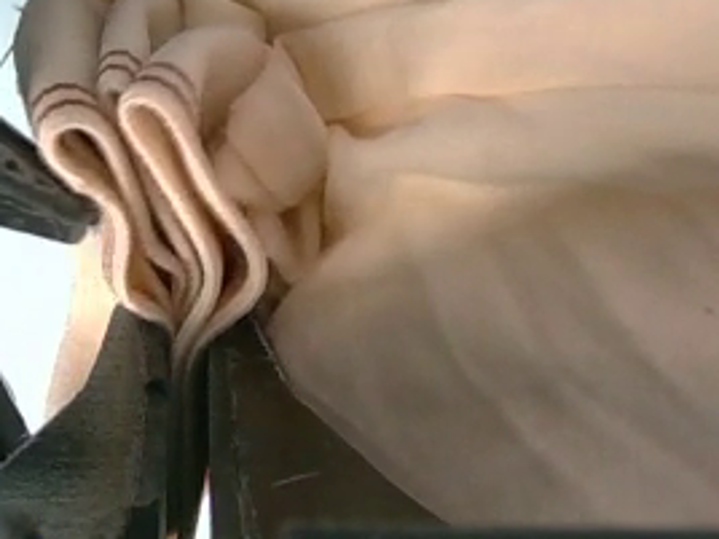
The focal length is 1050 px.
The underwear at pixel (677, 221) appears at a camera distance of 5.0 inches.
The spot at (328, 250) has a depth from the camera of 5.5 inches.
Measured from the camera, the spot at (25, 489) is 3.1 inches away.
The image puts the spot at (494, 443) at a depth of 5.7 inches.
The image puts the spot at (567, 500) at a depth of 5.6 inches.
The 3D distance between the underwear at pixel (677, 221) and the spot at (328, 250) comes to 1.7 inches.
The range from the camera to the spot at (655, 315) is 5.2 inches.
The z-distance from the camera to the spot at (639, 245) is 5.1 inches.
